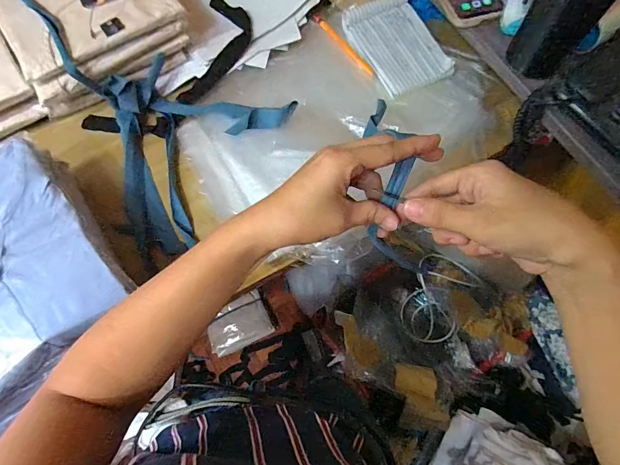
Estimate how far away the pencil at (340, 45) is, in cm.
54.7
